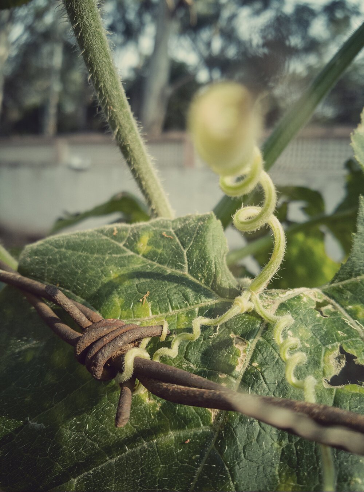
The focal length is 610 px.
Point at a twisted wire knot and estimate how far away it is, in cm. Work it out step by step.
Pixel: (110, 345)
Edges: (78, 361), (159, 325)
Size in pixels = √((159 - 78)² + (361 - 325)²) = 89 px
Actual size ≈ 1.9 cm
Distance from the camera = focal length · actual size / size in pixels = 610 · 1.9 / 89 = 13.0 cm
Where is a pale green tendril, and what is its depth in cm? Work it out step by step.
Pixel: (254, 288)
Edges: (258, 148), (287, 381)
Size in pixels = √((287 - 258)² + (381 - 148)²) = 235 px
Actual size ≈ 5.0 cm
Distance from the camera = focal length · actual size / size in pixels = 610 · 5.0 / 235 = 13.0 cm
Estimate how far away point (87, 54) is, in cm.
15.6
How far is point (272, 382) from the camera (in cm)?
13.4
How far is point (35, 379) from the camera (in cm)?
14.5
